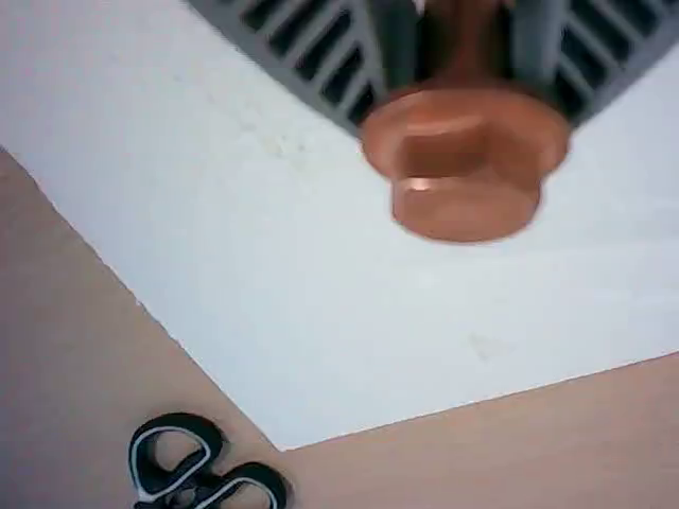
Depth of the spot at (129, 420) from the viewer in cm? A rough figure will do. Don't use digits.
twenty-four centimetres
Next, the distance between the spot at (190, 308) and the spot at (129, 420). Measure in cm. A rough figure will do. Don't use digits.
seven centimetres
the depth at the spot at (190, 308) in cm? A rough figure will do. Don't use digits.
twenty-eight centimetres
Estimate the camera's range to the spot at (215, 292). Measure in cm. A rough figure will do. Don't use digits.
twenty-eight centimetres
